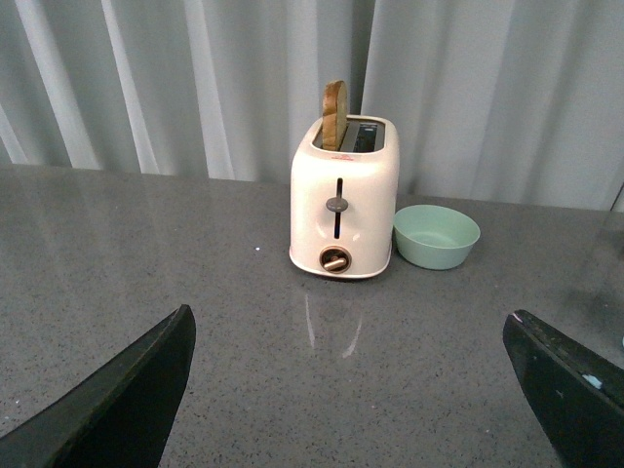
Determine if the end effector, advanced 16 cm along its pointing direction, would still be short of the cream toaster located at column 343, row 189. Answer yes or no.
yes
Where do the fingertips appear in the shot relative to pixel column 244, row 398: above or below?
above
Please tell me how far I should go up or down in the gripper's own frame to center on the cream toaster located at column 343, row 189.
down by 9.8 cm
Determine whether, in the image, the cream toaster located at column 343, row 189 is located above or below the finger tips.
above
